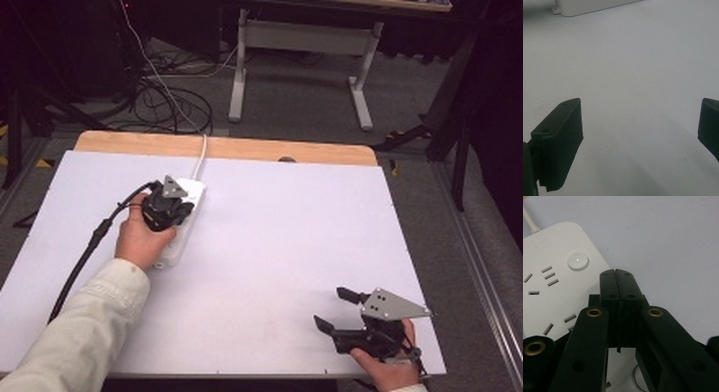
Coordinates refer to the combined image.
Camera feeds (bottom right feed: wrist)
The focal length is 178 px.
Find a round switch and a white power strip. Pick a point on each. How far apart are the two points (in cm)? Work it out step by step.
Round switch: pixel (578, 260), depth ≈ 12.3 cm
White power strip: pixel (547, 283), depth ≈ 11.9 cm
Offset in the image plane ≈ 2.5 cm
Depth offset = 12.3 - 11.9 = 0.4 cm
Straight-line distance = √(offset in the image plane² + depth offset²) = √(2.5² + 0.4²) = 2.5 cm
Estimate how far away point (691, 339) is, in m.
0.062
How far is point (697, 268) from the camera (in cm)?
15.4
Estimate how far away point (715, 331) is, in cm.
12.8
